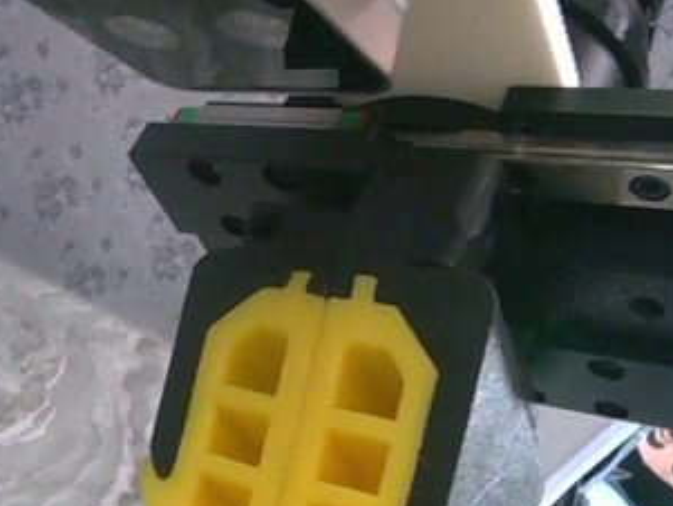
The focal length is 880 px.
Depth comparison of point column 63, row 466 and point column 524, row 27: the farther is point column 63, row 466.
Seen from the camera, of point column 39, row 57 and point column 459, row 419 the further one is point column 39, row 57.
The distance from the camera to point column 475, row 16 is thirteen centimetres.
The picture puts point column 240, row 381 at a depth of fourteen centimetres.
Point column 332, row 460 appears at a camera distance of thirteen centimetres.
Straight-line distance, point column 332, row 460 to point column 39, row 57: sixty-four centimetres.
